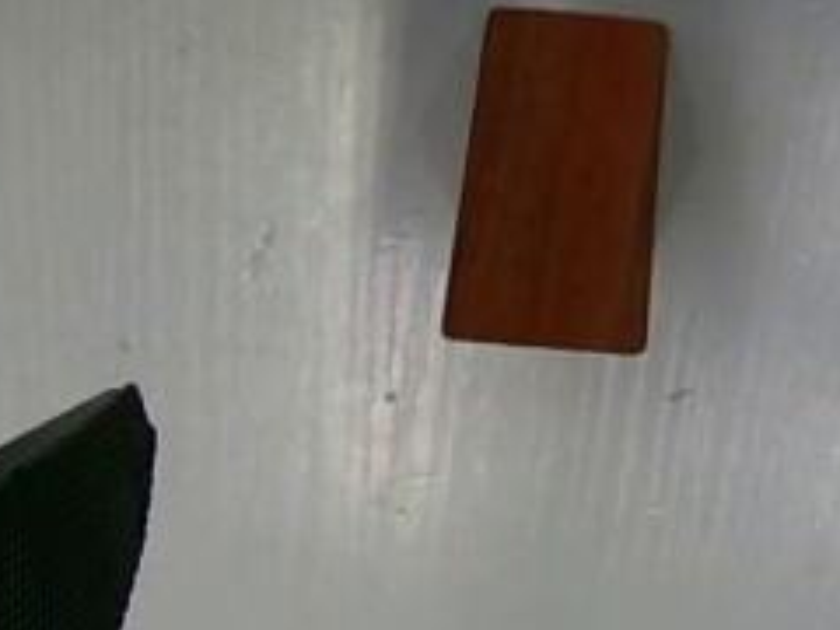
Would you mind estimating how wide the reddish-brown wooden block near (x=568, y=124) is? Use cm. 2.8 centimeters
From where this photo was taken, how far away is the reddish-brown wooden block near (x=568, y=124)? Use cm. 20.6 centimeters
